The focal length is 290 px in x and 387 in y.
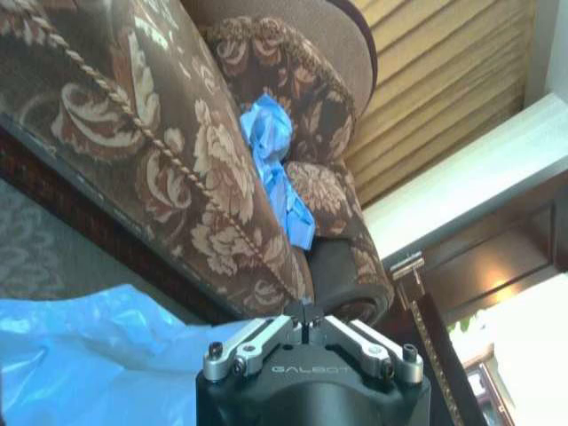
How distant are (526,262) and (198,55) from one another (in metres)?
2.75

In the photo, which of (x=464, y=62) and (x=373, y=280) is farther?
(x=464, y=62)

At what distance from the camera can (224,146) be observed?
781 millimetres

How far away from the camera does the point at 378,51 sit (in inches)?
89.05

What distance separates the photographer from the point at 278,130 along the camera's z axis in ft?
3.85

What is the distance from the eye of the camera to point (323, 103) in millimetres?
1402

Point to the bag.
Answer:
(98, 354)

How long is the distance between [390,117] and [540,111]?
1095 mm

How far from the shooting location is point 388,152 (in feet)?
9.63

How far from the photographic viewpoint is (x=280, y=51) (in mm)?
1192

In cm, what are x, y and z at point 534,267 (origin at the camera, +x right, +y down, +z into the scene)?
(204.5, 32.8, 237.1)

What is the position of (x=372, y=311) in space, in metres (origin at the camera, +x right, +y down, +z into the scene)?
(0.382, 0.326, 1.304)

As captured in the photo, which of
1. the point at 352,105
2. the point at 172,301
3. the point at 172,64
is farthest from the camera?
the point at 352,105

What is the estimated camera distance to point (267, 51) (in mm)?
1163

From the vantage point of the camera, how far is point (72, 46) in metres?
0.47

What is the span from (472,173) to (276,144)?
1864 millimetres

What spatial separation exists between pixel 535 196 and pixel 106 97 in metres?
2.61

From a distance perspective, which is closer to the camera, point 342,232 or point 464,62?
point 342,232
